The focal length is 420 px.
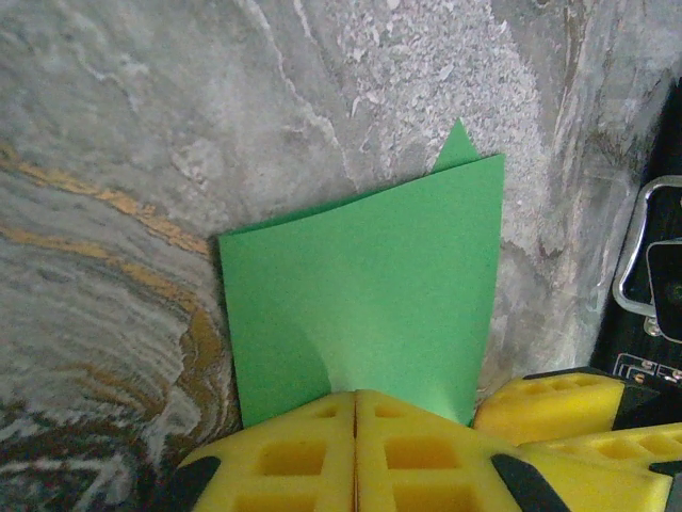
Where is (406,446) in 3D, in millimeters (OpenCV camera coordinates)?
(10, 32, 71)

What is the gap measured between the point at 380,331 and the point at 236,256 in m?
0.046

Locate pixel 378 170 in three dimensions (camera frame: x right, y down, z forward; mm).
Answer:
(7, -18, 85)

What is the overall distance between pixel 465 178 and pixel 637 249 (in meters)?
0.281

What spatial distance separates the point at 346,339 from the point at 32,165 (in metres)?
0.063

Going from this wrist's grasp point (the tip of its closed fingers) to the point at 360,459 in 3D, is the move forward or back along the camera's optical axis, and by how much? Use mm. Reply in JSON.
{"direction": "back", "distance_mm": 29}

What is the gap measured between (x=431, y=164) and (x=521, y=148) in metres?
0.055

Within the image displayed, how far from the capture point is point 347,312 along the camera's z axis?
0.087 meters

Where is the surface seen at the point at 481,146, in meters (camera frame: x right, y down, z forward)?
(0.037, -0.030, 0.115)

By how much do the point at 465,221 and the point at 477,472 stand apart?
2.83 inches

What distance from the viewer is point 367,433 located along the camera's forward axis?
0.231ft

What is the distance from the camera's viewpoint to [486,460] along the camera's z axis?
6.2 cm

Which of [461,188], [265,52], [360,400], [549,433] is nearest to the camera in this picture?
[265,52]

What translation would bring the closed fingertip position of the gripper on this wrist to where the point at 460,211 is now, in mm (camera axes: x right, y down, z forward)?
(30, -47, 21)

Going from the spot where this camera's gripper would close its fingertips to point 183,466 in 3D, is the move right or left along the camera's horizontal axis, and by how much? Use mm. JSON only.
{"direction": "left", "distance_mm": 26}

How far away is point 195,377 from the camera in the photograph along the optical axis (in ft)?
0.210

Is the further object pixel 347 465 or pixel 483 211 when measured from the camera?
pixel 483 211

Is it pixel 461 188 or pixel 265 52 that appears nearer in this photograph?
pixel 265 52

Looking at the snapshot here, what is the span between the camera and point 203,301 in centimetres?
6.2

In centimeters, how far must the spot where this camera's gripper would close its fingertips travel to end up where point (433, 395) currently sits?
4.4

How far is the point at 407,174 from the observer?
0.093m

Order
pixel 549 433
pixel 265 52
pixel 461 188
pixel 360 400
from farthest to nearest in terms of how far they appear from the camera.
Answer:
pixel 549 433, pixel 461 188, pixel 360 400, pixel 265 52

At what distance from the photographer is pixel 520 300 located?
170mm

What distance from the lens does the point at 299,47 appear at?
64mm

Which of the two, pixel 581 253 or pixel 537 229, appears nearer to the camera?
pixel 537 229

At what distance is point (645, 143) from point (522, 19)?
0.244m

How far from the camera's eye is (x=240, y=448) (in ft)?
0.219
